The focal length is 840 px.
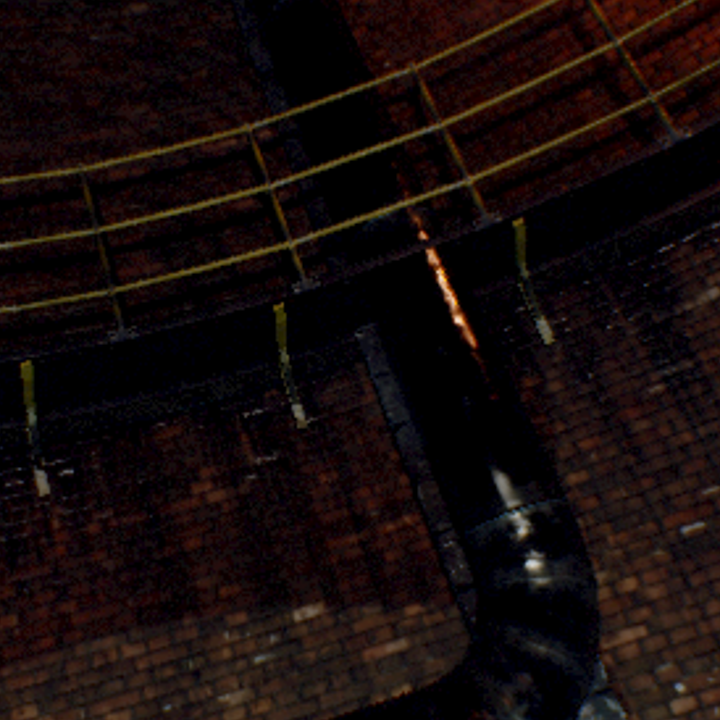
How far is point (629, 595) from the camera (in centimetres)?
563

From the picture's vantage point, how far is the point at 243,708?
5287mm

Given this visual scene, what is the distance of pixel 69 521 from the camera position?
5.50m

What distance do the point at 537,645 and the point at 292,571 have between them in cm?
186

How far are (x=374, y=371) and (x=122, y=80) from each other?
10.5 feet

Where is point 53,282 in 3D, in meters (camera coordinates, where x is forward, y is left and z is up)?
(6.16, 2.35, 0.59)

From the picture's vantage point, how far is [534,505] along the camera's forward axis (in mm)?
4730

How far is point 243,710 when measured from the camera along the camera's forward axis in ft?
17.3

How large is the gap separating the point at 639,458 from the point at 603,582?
851mm

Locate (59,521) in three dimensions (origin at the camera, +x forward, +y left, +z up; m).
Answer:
(5.49, 2.04, -1.09)

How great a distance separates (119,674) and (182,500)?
119cm

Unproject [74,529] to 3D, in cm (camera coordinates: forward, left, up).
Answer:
(550, 194, -114)

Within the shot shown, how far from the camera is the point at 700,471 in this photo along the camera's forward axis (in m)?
5.77

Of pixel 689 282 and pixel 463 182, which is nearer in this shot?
pixel 463 182

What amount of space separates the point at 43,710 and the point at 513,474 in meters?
3.14

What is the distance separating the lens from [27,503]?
215 inches

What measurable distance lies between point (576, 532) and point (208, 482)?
247 cm

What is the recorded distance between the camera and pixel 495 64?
676 cm

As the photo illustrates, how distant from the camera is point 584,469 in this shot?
19.4 feet
